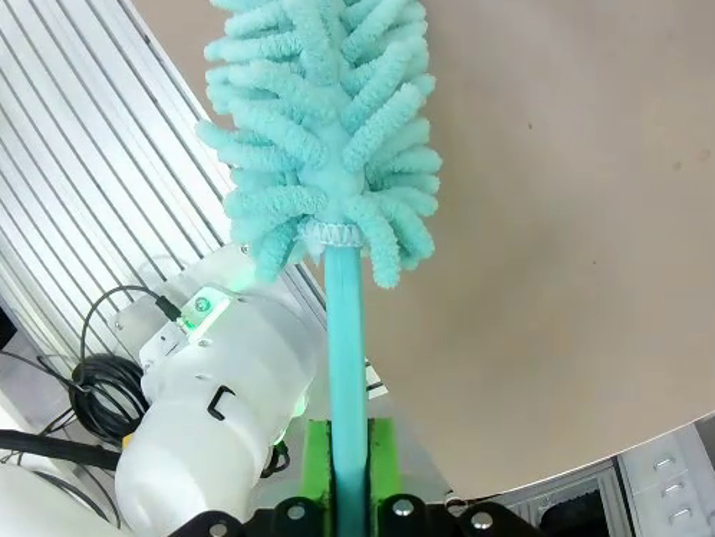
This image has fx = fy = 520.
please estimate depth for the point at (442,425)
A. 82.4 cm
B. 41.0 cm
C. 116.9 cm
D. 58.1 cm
B
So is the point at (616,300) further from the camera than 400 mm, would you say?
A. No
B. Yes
A
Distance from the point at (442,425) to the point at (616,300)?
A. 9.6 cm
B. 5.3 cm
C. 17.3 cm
C
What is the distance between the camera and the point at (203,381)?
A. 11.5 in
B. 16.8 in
B
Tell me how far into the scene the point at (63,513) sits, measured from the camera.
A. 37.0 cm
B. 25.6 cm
B
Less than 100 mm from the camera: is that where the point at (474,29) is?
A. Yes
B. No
B
